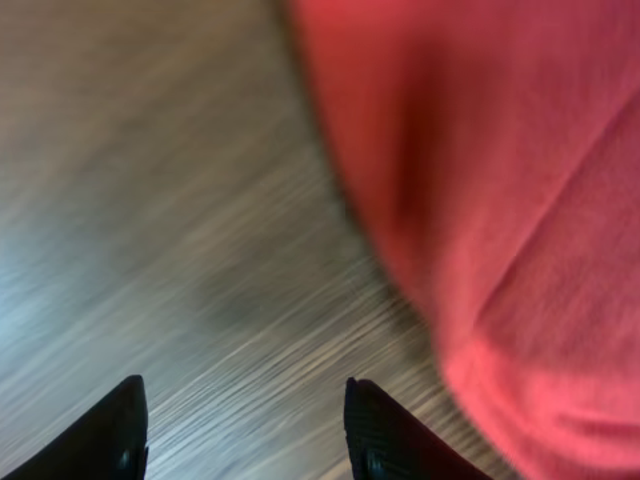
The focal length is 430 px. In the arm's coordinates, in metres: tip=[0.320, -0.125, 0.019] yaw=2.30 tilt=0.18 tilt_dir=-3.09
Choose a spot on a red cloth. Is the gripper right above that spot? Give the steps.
Red cloth: pixel (502, 104)
Going straight down, the gripper lands at: (243, 332)
Gap right in the image ≈ 0.065 m
Gap up in the image ≈ 0.062 m
Image right, in the arm's axes = (cos(yaw), sin(yaw)) = (cos(2.30), sin(2.30)) = (-0.666, 0.746)
Image up, in the arm's axes = (-sin(yaw), cos(yaw)) = (-0.746, -0.666)
Move = gap right × image right + gap up × image up = 0.065 × (-0.666, 0.746) + 0.062 × (-0.746, -0.666) = (-0.090, 0.007) m
New position = tip + move = (0.320, -0.125) + (-0.090, 0.007) = (0.230, -0.118) m
Length of the move = √((-0.090)² + 0.007²) = 0.090 m
Lined up (within 0.02 m)? 0.090 ≥ 0.02, so no
